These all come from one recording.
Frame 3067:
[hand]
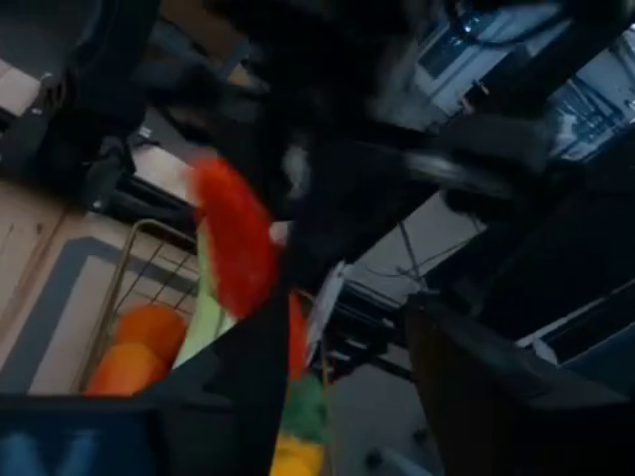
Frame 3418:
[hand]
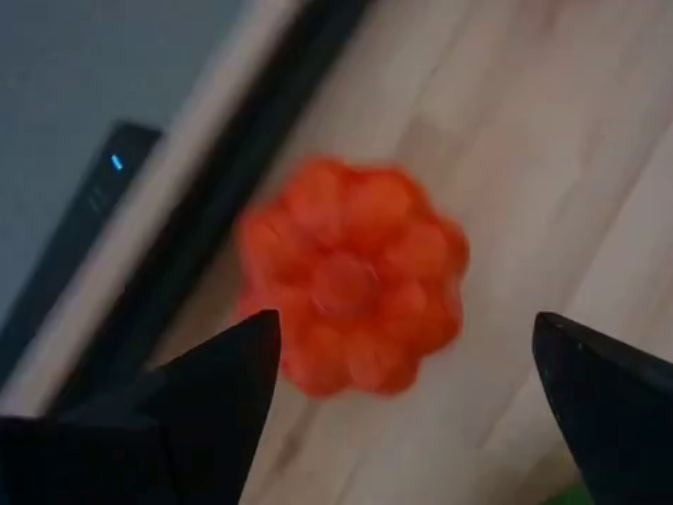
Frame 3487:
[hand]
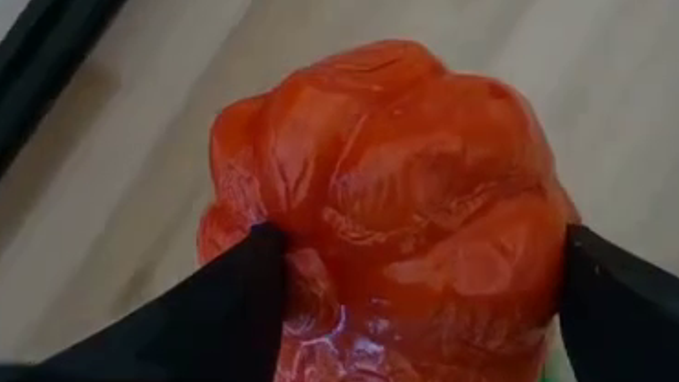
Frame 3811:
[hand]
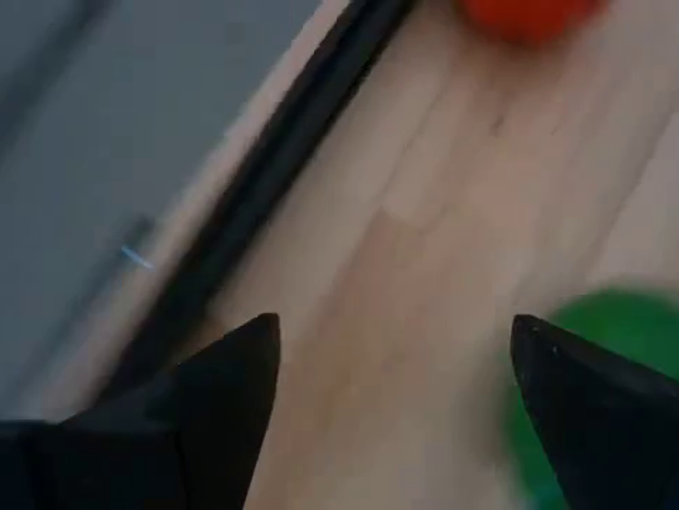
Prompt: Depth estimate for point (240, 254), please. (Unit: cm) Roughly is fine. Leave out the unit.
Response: 19

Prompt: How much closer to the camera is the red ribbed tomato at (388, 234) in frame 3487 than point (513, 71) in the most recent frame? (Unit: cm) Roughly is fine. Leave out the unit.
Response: 11

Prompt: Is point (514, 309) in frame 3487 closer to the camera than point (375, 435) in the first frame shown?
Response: Yep

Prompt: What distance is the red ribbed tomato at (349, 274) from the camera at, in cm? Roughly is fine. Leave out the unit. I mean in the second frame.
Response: 14

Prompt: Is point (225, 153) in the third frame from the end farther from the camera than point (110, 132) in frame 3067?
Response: Nope

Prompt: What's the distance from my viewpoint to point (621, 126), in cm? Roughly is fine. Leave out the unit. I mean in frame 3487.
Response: 23

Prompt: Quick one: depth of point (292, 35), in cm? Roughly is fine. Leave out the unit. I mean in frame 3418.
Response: 17

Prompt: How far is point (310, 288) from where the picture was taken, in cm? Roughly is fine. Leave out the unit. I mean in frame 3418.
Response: 14

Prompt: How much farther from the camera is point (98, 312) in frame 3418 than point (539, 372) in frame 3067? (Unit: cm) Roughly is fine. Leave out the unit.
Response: 11

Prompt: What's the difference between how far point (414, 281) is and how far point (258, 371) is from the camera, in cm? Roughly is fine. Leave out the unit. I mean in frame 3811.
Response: 10

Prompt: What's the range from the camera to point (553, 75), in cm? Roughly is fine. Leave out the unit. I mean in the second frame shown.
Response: 18

